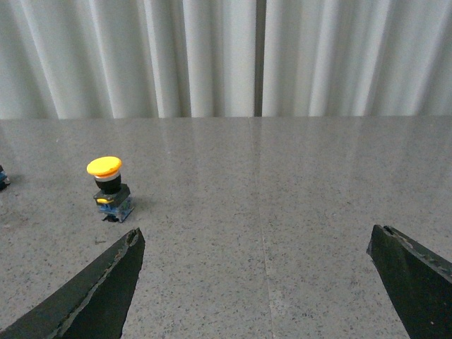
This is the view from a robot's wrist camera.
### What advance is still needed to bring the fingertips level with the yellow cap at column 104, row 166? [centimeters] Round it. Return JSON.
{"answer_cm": 21}

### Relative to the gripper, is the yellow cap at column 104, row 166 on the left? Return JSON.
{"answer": true}

